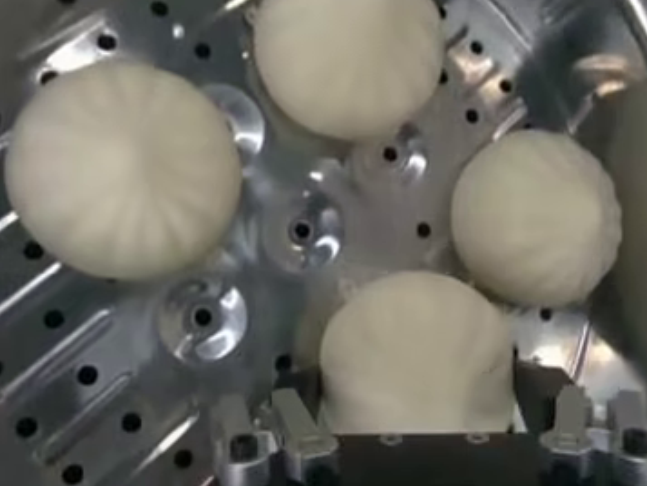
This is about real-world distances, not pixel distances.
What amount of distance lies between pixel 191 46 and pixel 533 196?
14.9 cm

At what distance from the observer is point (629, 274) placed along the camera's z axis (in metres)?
0.236

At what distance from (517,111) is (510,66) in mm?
21

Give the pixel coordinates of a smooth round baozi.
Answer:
(415, 350)

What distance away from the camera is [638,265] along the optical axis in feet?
0.767

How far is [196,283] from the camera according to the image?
0.236 m

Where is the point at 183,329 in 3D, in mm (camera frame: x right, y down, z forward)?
(-52, 33, 234)

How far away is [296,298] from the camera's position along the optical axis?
24.2 centimetres

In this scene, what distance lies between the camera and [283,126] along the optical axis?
0.248 metres

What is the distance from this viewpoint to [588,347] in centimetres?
25.3

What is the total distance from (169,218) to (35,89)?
0.090 m

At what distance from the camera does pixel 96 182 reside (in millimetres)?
182

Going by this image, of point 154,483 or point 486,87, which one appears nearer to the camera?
point 154,483

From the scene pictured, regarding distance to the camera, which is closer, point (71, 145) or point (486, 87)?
point (71, 145)

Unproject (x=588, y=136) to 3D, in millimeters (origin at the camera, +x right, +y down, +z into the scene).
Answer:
(120, -48, 260)

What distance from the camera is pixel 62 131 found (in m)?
0.184

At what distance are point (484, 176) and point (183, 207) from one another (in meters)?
0.121

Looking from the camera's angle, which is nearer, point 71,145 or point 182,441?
point 71,145
